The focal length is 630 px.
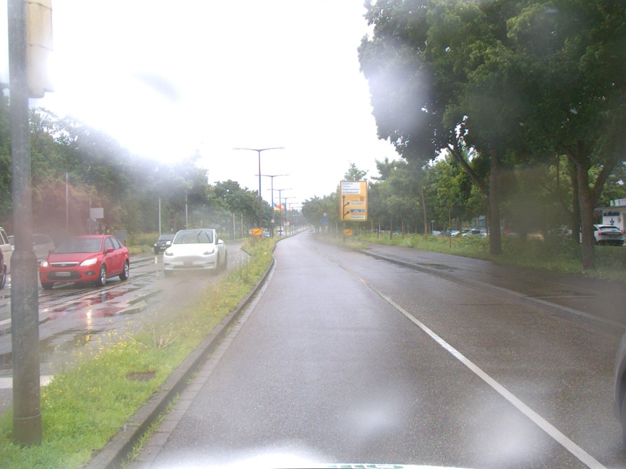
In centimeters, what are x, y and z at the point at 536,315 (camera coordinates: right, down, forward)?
(425, 147, 1201)

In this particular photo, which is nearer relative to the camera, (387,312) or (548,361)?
(548,361)

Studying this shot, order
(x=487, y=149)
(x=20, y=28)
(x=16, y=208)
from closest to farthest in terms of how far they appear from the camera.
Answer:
1. (x=20, y=28)
2. (x=487, y=149)
3. (x=16, y=208)

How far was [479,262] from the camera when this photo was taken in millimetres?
27220

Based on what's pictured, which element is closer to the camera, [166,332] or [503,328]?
[166,332]

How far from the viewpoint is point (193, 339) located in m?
7.93

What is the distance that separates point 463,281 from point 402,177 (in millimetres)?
32863

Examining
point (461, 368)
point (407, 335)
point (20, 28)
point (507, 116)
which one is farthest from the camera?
point (507, 116)

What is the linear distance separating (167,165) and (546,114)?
5122 cm

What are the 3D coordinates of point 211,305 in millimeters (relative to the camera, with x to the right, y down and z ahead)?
(-1797, 1200, 11207)

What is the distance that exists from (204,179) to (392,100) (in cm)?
4330

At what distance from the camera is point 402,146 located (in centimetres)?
3193

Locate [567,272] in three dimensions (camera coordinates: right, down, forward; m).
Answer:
(8.34, 1.18, 20.61)

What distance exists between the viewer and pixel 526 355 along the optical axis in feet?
26.5

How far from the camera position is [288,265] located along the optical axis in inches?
1076

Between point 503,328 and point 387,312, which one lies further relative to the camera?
point 387,312

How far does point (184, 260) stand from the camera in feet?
72.6

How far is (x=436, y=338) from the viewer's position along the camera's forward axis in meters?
9.29

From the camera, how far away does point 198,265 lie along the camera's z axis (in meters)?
22.2

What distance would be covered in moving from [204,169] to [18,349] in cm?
6715

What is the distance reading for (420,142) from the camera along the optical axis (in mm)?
31690

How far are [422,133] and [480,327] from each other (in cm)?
2160

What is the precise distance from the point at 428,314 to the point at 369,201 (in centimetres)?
6021
